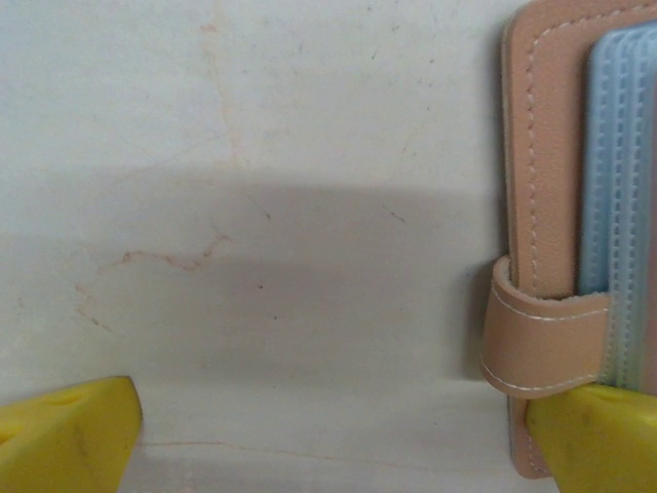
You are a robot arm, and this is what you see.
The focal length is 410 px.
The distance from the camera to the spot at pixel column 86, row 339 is 8.6 cm.
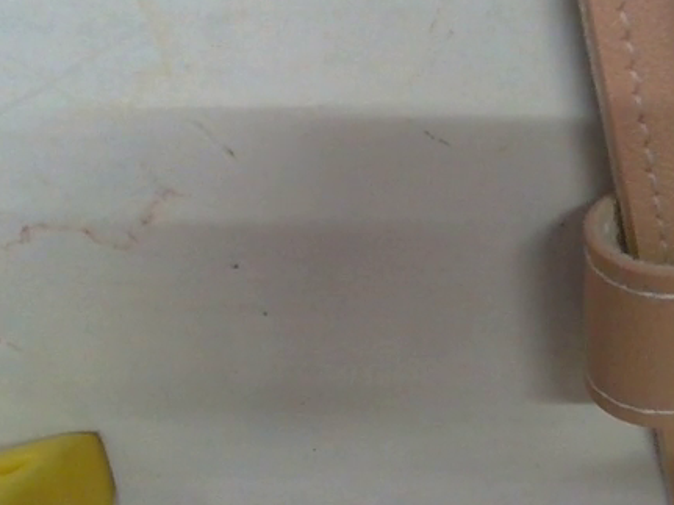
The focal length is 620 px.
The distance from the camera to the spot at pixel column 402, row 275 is 7.8 cm.
